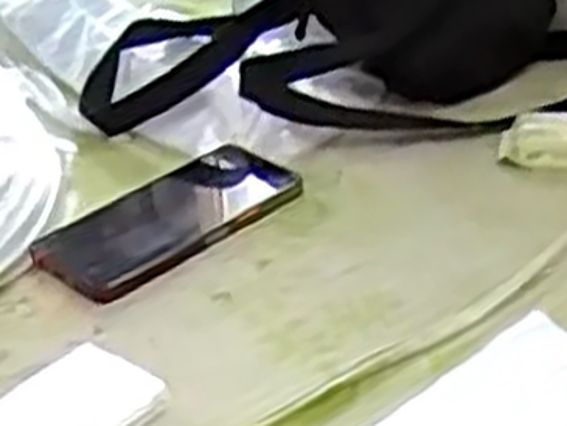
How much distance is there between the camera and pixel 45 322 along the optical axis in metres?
0.696

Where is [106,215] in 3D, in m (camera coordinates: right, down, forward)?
(-0.110, 0.001, 0.760)

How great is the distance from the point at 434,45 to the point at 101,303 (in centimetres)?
31.7

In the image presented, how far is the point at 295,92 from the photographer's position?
83.7 centimetres

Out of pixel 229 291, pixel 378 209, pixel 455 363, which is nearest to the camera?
pixel 455 363

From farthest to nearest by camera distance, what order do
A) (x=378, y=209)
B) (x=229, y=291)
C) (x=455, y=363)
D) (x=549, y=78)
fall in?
(x=549, y=78)
(x=378, y=209)
(x=229, y=291)
(x=455, y=363)

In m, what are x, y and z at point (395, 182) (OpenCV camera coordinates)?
(0.074, -0.020, 0.792)

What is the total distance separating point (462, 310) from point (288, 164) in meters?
0.204

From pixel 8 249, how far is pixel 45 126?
0.124m

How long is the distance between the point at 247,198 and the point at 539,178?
18.9 cm

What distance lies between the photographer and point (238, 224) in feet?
2.457

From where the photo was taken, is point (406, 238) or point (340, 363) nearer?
point (340, 363)

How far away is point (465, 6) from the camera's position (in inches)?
33.26

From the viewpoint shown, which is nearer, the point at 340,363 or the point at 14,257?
the point at 340,363

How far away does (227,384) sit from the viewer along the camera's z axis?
61.8 centimetres

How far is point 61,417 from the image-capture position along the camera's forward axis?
600 mm

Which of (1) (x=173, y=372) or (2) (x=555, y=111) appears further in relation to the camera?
(2) (x=555, y=111)

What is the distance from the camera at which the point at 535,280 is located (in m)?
0.676

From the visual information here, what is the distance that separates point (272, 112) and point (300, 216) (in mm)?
116

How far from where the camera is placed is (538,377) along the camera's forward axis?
0.604 m

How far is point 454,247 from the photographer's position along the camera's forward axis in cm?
70.6

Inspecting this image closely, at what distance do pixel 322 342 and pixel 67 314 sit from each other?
6.07 inches

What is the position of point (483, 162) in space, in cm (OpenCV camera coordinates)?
(13.2, -3.3, 78.9)
